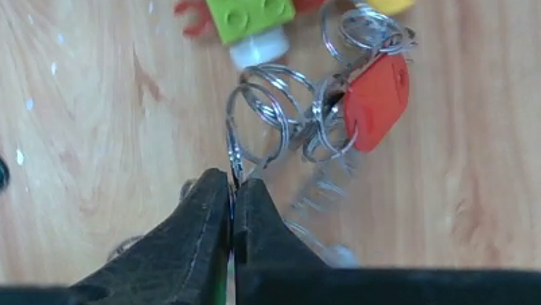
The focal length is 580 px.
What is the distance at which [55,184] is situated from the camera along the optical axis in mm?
283

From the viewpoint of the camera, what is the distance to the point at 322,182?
0.30 m

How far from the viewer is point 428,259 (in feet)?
1.04

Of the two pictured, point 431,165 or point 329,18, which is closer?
point 329,18

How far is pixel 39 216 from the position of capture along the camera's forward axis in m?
0.28

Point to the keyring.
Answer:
[268, 113]

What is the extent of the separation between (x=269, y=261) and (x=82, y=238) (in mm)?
223

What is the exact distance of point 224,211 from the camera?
0.390ft

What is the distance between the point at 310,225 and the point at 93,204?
0.11 metres

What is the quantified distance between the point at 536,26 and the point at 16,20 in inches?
10.21

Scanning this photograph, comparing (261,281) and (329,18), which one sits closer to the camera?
(261,281)

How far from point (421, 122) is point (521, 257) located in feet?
0.32

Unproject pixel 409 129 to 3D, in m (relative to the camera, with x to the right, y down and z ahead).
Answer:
(0.072, -0.012, 0.301)

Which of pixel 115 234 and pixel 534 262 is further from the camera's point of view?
pixel 534 262

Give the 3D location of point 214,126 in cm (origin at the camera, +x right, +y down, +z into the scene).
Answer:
(-2.8, -1.3, 28.7)

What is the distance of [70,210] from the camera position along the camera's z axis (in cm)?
28.6

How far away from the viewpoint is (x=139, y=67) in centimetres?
27.7

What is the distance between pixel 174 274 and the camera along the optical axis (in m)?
0.09
